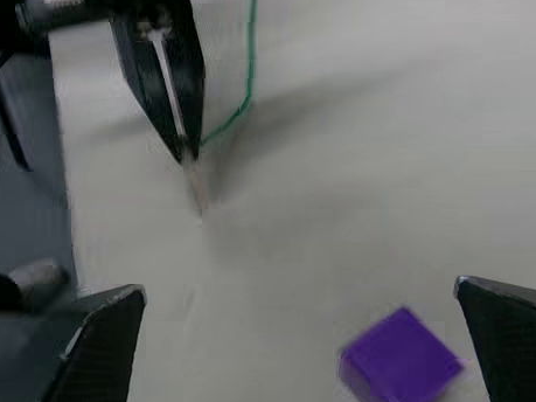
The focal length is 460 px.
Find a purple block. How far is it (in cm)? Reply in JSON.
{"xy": [396, 367], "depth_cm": 14.6}
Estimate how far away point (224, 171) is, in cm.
24.9
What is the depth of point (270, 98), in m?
0.280
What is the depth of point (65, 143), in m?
0.288
